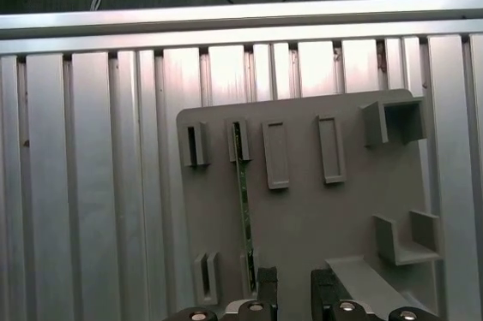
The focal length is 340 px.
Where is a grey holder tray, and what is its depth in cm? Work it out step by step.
Pixel: (335, 167)
Edges: (189, 235), (423, 212)
Apparent size = sqrt((423 - 189)**2 + (235 - 212)**2) = 235 px
True size ~ 19.6 cm
Distance from the camera = focal length * true size / apparent size = 340 * 19.6 / 235 = 28.4 cm
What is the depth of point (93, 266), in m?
0.289
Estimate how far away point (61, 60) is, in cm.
29.5
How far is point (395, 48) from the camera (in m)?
0.306
